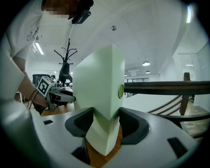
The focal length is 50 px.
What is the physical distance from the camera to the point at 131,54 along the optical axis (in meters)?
3.350

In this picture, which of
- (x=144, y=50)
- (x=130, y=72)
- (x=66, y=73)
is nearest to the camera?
(x=66, y=73)

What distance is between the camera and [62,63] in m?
0.602

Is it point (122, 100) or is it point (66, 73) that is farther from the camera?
point (66, 73)

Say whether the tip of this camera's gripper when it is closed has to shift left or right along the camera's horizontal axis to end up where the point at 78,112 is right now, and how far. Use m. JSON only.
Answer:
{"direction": "left", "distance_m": 0.040}

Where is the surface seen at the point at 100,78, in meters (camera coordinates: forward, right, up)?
(0.097, -0.010, 0.011)

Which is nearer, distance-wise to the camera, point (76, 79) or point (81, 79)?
point (81, 79)

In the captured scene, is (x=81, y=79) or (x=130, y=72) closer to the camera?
(x=81, y=79)

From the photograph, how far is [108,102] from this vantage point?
8.7 centimetres

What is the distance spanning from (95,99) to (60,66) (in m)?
4.951

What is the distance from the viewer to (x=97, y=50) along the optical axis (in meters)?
0.100

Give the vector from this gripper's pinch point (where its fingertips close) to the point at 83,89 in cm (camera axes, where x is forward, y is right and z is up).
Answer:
(2.7, -5.4, 3.8)

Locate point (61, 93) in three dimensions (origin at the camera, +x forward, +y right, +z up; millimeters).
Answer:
(173, -190, -45)

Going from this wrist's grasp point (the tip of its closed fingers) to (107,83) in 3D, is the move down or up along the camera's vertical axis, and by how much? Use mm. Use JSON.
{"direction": "up", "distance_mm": 53}

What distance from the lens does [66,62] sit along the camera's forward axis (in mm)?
589

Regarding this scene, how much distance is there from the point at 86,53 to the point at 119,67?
14.216 ft

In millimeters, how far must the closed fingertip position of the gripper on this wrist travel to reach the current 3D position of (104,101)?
23

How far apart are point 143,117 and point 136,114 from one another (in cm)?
1.3

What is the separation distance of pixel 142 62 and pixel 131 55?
1.576 metres

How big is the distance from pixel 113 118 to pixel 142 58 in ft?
17.087

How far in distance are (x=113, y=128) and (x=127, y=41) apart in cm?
363.8

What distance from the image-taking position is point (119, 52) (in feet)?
0.315

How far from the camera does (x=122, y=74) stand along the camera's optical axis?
4.14 inches

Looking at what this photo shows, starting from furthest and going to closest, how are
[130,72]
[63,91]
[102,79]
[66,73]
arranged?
1. [130,72]
2. [66,73]
3. [63,91]
4. [102,79]

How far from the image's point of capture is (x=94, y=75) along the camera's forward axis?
0.347 feet

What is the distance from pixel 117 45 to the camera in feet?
8.919

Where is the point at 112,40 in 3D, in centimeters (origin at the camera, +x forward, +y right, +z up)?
(237.2, 41.2, 255.7)
